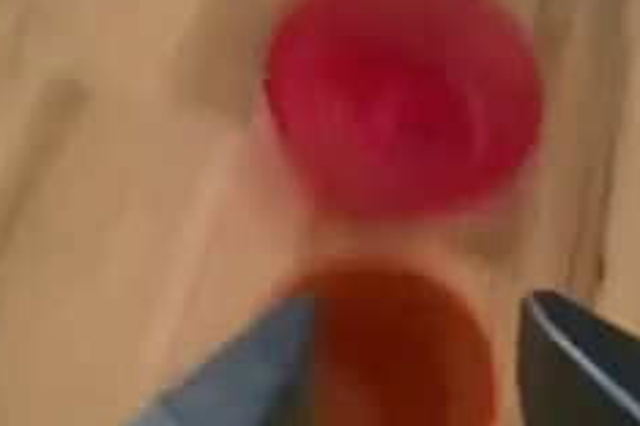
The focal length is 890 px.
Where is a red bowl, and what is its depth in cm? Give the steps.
Position in the image: (403, 69)
Edges: (266, 90), (540, 90)
Size in pixels = 540 - 266 = 274 px
Physical size ~ 12.4 cm
Distance = focal length * physical size / size in pixels = 890 * 12.4 / 274 = 40.3 cm
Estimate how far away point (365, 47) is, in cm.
39.6
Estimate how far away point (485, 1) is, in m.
0.413
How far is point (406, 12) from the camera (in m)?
0.406
